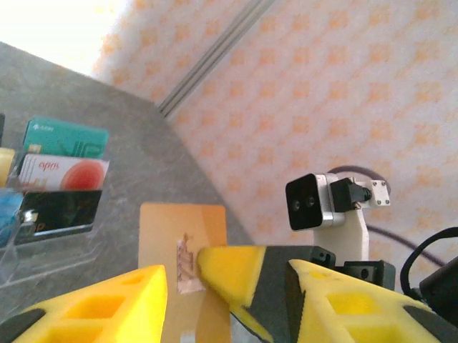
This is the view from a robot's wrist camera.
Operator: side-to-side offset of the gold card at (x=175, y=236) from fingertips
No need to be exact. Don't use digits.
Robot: Three centimetres to the left.
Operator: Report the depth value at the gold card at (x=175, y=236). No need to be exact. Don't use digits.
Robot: Seventeen centimetres.
